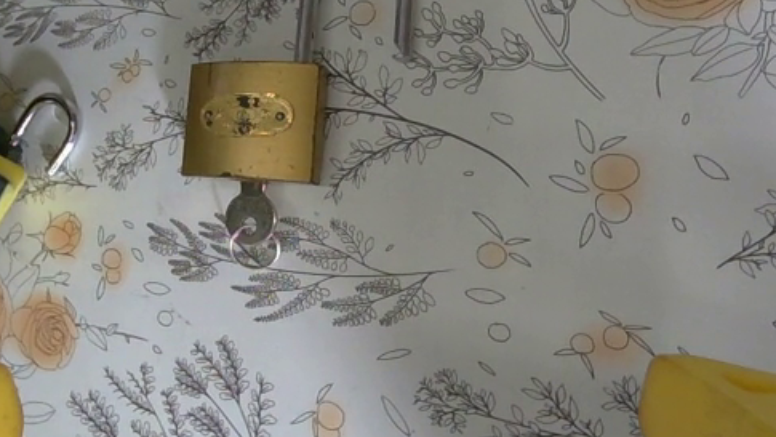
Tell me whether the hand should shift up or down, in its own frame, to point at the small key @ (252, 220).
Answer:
down
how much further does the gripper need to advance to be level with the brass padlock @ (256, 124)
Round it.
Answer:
12 centimeters
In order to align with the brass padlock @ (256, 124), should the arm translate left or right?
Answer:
left
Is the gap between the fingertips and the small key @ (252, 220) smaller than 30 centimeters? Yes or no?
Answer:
yes
